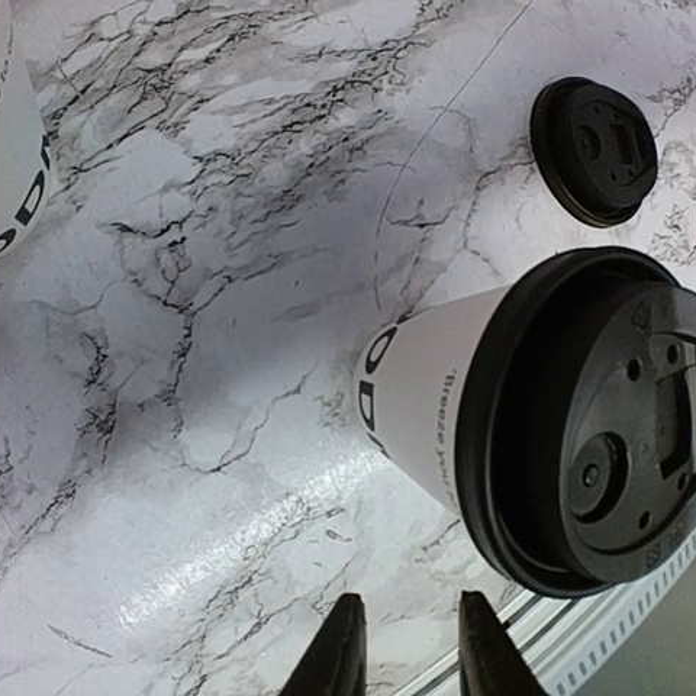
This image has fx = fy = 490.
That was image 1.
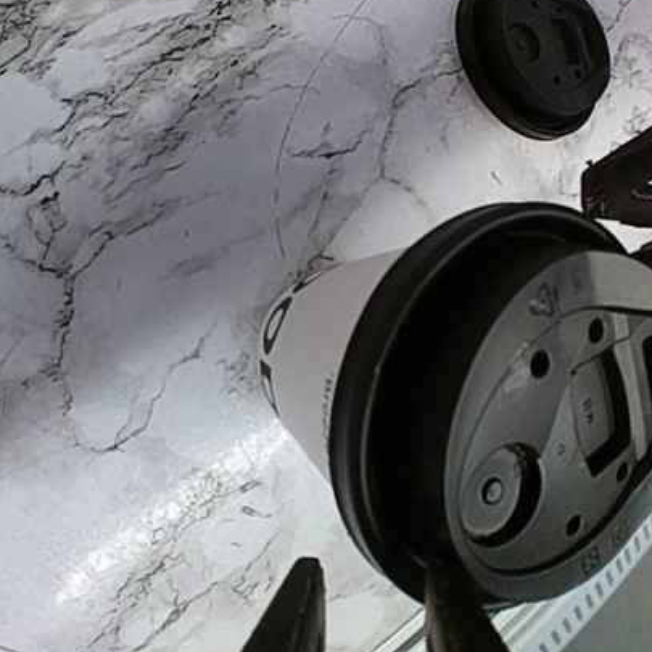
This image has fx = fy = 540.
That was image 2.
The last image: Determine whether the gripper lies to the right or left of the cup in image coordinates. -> left
